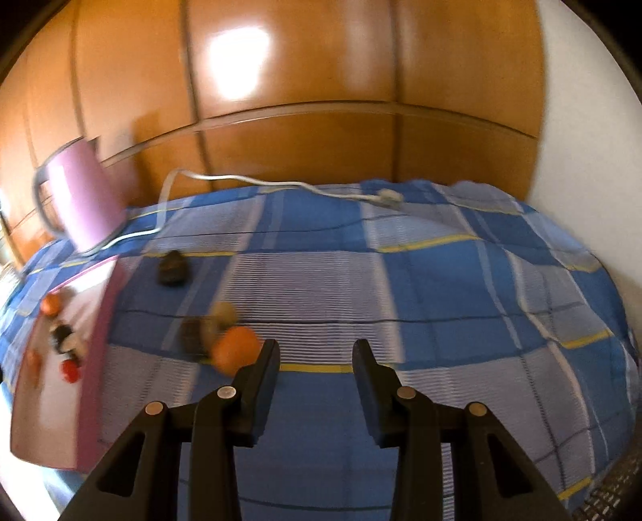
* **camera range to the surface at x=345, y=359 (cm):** 19
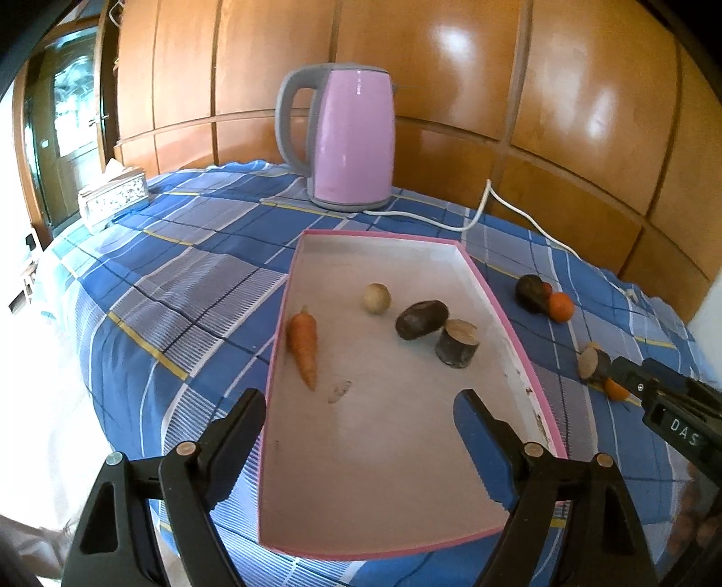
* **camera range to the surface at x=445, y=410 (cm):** 19
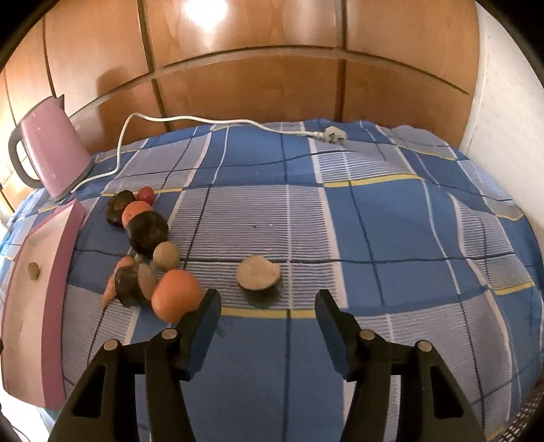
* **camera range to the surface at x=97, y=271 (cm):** 18
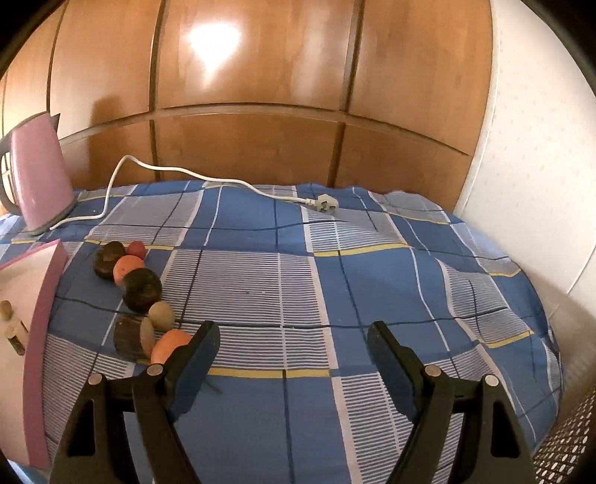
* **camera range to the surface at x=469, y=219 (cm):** 49
